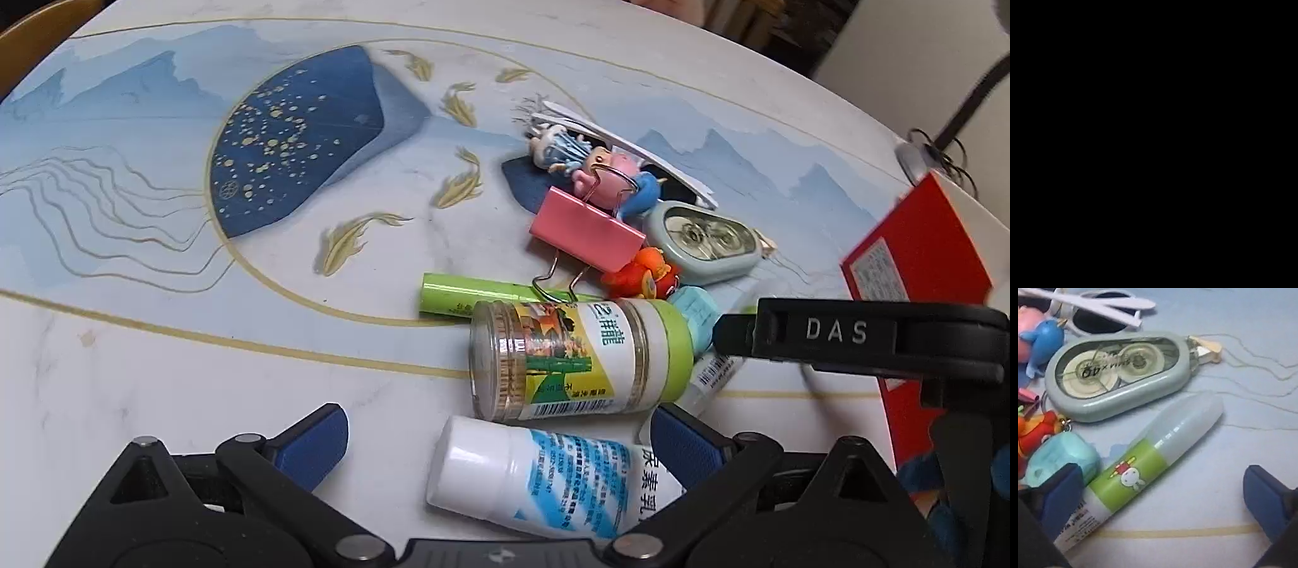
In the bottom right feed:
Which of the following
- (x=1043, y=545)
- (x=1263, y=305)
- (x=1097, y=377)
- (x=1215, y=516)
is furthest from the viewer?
(x=1263, y=305)

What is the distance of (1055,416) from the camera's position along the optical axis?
18.7 centimetres

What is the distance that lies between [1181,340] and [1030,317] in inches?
3.59

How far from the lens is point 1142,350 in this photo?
200mm

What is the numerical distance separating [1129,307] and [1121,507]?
120 millimetres

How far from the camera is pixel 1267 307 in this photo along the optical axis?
0.720ft

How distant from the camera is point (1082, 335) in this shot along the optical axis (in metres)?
0.23

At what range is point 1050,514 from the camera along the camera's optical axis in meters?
0.11

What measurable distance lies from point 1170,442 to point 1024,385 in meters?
0.10

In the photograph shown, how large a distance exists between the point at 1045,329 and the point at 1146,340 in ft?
0.20

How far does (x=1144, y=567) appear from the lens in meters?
0.17

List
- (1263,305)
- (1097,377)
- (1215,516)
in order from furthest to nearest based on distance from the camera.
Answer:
(1263,305) → (1097,377) → (1215,516)

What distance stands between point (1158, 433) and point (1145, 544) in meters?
0.06

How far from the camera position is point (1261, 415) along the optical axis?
0.19 m

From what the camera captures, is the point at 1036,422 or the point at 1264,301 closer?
the point at 1036,422

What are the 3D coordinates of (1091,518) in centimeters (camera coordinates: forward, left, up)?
(16.5, 3.1, -4.2)

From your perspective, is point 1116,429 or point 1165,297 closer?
point 1116,429

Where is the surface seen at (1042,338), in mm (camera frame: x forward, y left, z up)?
(200, 67, 50)

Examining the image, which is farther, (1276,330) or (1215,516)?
(1276,330)

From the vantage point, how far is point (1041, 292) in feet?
0.70

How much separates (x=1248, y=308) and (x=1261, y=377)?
0.171 feet

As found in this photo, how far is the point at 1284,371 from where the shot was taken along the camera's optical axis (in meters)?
0.20

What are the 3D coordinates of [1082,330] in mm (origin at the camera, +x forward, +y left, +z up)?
(228, 49, 62)
